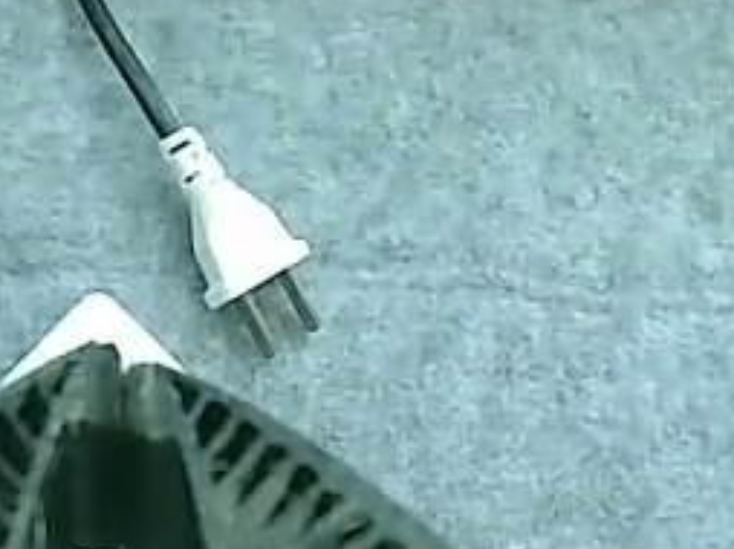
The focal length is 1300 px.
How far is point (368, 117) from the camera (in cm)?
32.5
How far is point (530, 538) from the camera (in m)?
0.289
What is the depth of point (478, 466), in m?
0.293
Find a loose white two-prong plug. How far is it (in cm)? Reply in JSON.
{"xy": [235, 244], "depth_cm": 28.2}
